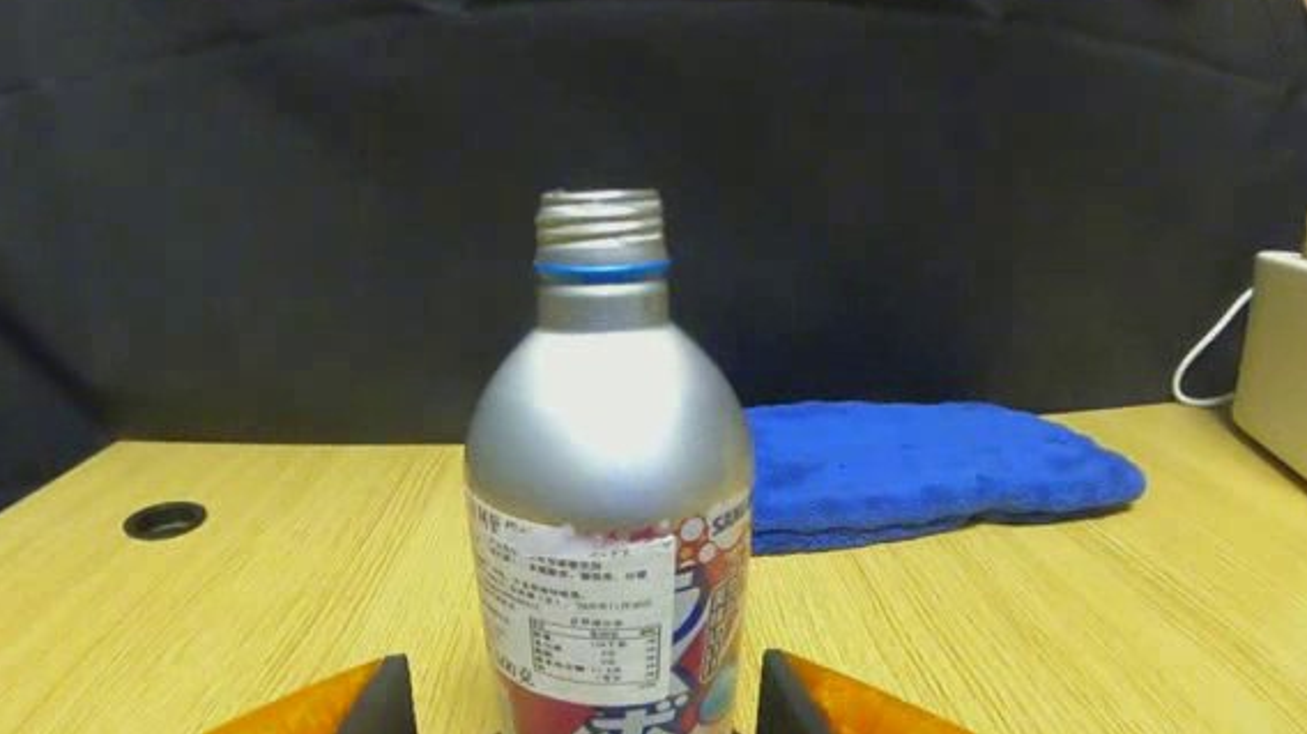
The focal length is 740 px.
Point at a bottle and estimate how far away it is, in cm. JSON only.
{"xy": [606, 429], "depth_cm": 11.8}
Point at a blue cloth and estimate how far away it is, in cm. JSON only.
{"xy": [873, 470], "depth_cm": 32.3}
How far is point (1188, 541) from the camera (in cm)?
25.9
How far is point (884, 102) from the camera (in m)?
0.38
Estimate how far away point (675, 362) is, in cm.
12.5
